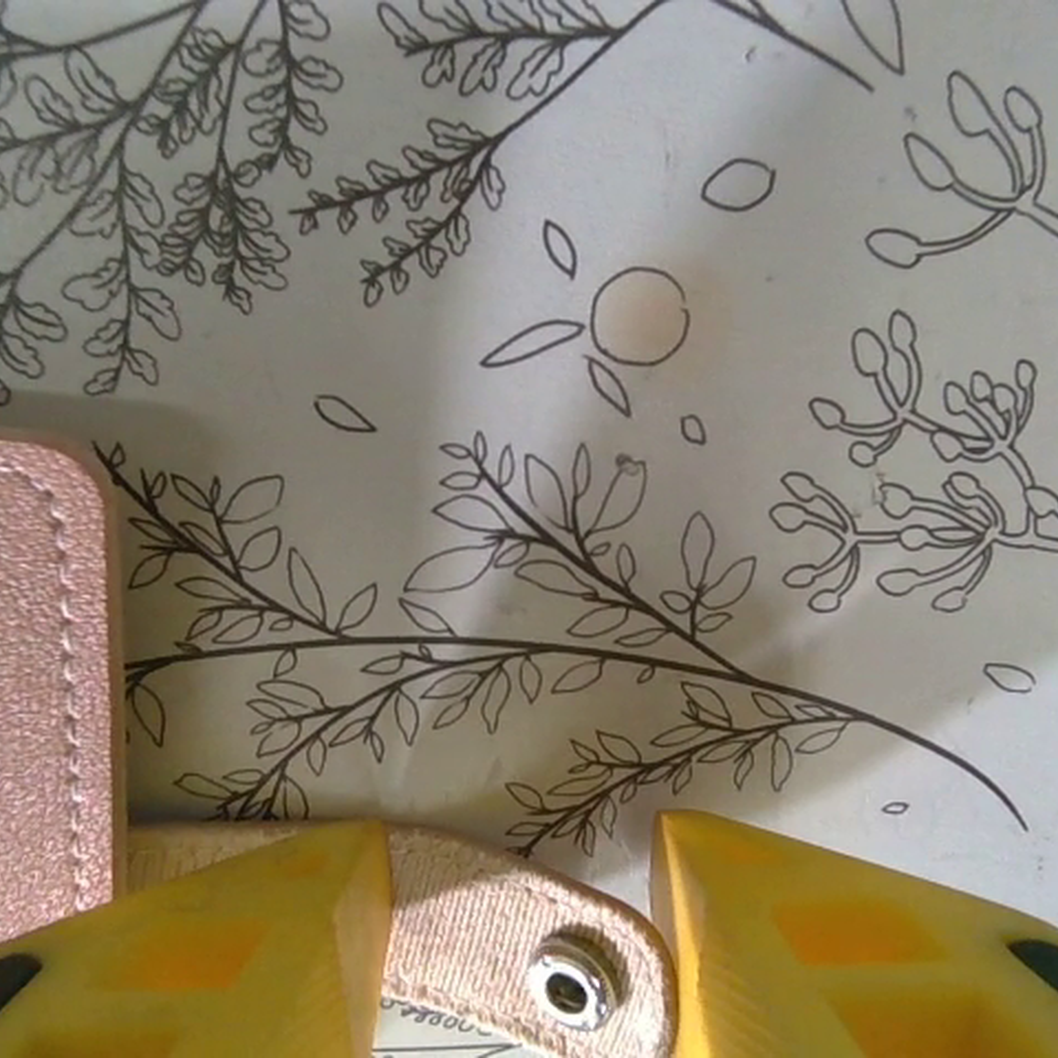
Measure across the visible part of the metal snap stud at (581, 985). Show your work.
Physical span ≈ 1.0 cm
Opposite edges: (531, 961), (616, 1003)
Span in the image = √((616 − 531)² + (1003 − 961)²) = 95 px
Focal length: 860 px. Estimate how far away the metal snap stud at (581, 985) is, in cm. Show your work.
Distance from the camera = focal length × physical span ÷ span in the image = 860 × 1.0 ÷ 95 = 9.1 cm
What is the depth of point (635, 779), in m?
0.094
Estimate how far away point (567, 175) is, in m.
0.073
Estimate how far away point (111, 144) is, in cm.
6.8
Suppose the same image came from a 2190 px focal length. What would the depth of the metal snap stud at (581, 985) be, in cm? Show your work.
Distance from the camera = focal length × physical span ÷ span in the image = 2190 × 1.0 ÷ 95 = 23.1 cm
